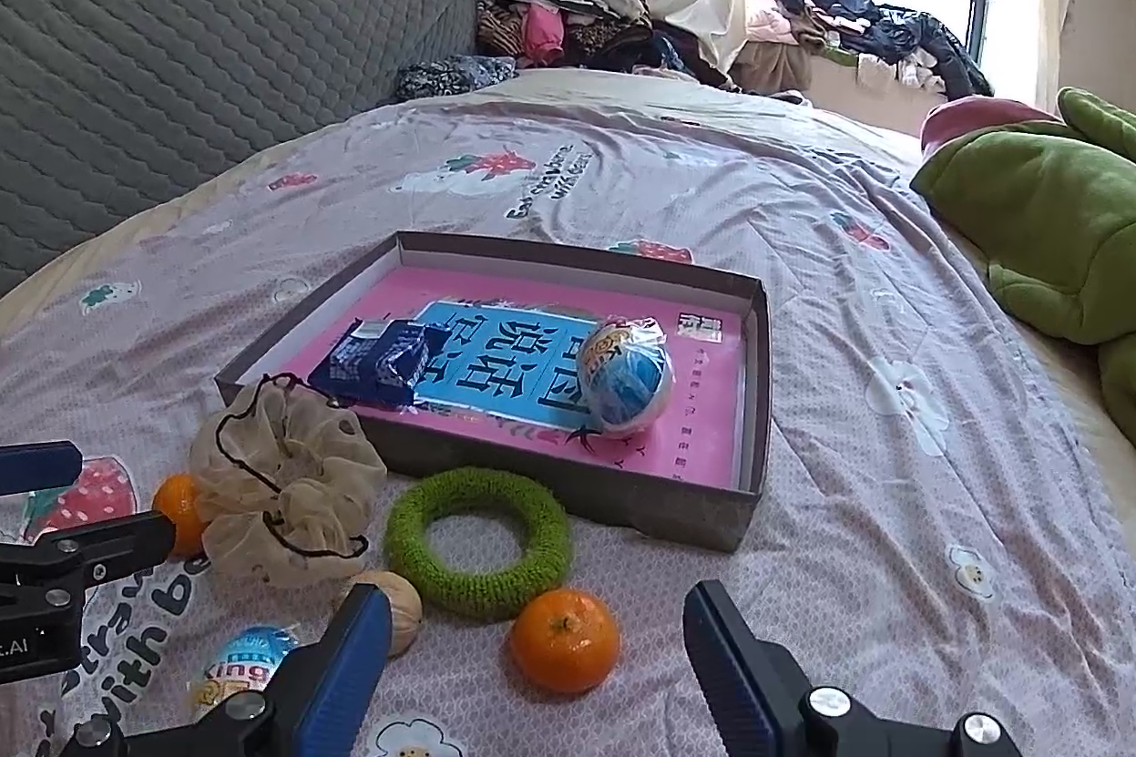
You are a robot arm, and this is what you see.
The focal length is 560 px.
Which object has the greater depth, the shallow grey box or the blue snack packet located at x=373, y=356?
The blue snack packet
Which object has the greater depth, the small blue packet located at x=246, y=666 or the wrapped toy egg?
The wrapped toy egg
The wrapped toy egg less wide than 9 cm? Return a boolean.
True
